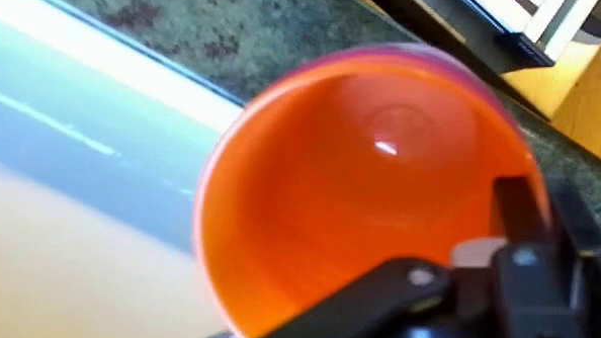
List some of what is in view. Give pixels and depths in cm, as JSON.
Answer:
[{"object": "orange cup", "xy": [341, 185], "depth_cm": 21.1}]

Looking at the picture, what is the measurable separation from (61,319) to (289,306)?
473 millimetres

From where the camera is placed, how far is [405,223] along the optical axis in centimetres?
21.3

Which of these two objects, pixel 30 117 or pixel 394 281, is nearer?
pixel 394 281

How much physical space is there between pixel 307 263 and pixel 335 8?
25.4 centimetres

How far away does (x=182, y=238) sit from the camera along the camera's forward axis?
25.20 inches

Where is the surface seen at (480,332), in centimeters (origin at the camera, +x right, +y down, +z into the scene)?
(3.0, 2.7, 12.1)

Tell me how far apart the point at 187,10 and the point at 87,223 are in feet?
0.883

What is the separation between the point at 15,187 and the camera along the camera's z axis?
597mm

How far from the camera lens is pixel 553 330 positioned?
9.7cm

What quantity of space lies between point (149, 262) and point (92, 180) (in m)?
0.082

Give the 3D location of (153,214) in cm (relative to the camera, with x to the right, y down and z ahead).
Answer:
(-11.8, 3.6, 62.9)

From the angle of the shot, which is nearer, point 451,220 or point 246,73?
point 451,220

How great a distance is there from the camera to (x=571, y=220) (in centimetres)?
14.0

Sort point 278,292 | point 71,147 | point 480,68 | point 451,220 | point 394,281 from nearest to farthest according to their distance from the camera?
point 394,281 → point 278,292 → point 451,220 → point 480,68 → point 71,147

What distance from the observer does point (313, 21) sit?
42.2 centimetres

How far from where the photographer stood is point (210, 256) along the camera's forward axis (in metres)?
0.174

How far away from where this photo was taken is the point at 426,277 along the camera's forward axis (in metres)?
0.118
